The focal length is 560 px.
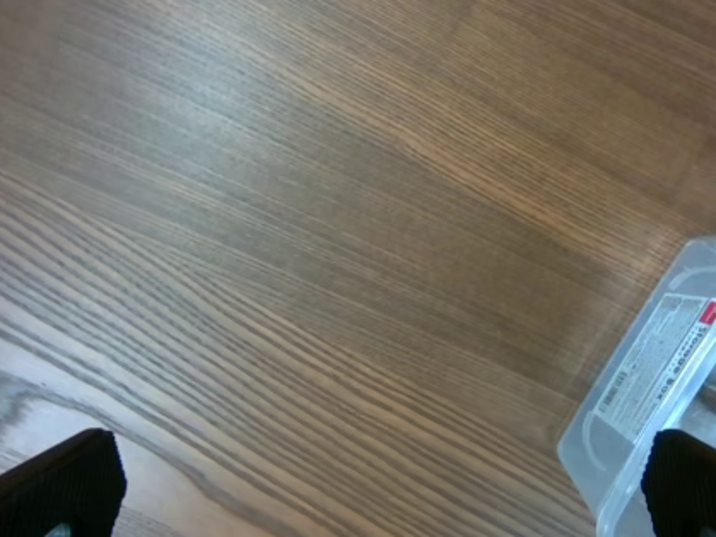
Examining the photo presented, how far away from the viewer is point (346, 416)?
34.4 centimetres

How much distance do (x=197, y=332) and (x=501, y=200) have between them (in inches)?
7.91

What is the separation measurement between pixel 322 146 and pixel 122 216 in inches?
5.01

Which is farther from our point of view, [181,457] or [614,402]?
[181,457]

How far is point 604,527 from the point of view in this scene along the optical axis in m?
0.23

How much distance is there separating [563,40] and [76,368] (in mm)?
356

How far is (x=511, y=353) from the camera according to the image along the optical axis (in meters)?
0.34

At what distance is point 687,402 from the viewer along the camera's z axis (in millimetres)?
232

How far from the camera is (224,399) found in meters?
0.35

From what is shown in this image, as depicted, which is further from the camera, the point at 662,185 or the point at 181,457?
the point at 181,457

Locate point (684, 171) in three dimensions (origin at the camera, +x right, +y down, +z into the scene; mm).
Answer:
(200, -59, 326)

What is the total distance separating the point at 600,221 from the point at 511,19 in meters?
0.13

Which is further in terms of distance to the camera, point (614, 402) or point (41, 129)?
point (41, 129)

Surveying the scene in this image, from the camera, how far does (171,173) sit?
337 millimetres

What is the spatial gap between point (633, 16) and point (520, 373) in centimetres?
22.7

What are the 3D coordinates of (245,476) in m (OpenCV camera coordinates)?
(-0.069, 0.128, 0.349)

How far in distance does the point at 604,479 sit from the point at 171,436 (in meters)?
0.25

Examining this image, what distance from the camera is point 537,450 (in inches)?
13.43

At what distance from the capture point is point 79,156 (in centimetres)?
33.9

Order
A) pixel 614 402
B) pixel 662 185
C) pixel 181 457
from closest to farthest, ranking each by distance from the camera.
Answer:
pixel 614 402, pixel 662 185, pixel 181 457

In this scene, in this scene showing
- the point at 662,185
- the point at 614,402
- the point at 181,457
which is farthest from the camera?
the point at 181,457

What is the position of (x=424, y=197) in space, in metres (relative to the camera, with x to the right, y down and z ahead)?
(0.041, -0.043, 0.333)

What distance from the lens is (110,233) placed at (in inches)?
13.43
